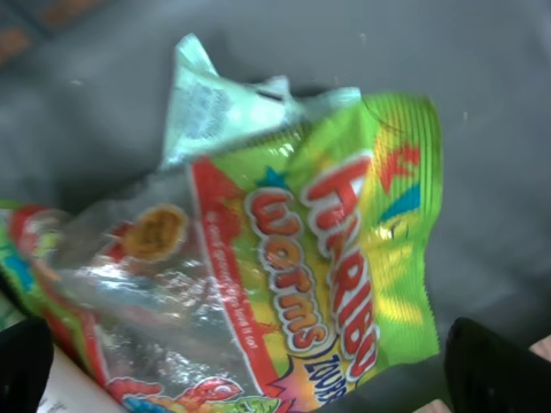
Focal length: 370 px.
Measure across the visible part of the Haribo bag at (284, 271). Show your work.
Actual size ≈ 14.2 cm
Endpoints: (91, 334), (433, 223)
Size in the image = √((433 - 91)² + (334 - 223)²) = 360 px
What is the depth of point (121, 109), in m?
0.179
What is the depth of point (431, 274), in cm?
18.4
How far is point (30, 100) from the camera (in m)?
0.176
